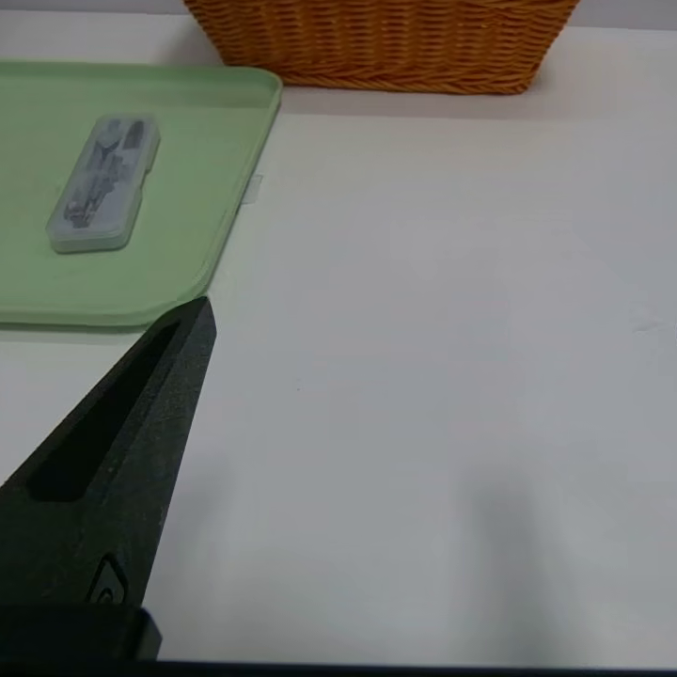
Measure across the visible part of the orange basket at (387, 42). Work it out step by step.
Real size: about 23.3 cm
Edges: (214, 47), (549, 47)
Apparent size = 549 - 214 = 335 px
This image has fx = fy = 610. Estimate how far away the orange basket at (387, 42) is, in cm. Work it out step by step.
Distance from the camera = focal length * real size / apparent size = 610 * 23.3 / 335 = 42.4 cm
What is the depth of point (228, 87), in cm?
43.4
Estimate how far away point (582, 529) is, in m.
0.198
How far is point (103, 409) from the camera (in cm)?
8.7
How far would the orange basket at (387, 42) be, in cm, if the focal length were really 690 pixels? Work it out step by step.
Distance from the camera = focal length * real size / apparent size = 690 * 23.3 / 335 = 48.0 cm
